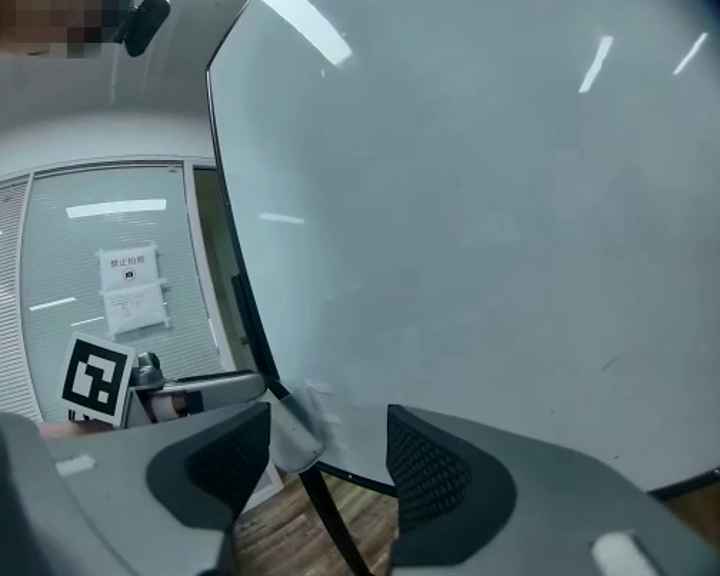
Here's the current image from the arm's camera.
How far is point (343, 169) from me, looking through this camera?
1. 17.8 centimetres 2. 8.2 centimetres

1

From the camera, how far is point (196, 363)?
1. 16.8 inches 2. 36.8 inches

2

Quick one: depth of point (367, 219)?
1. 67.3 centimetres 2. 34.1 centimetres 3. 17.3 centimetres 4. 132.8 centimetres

3

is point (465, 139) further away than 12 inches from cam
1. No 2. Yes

1

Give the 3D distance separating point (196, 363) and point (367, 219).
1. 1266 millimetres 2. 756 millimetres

1

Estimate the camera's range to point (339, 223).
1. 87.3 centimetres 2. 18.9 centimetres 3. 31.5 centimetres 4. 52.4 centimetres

2

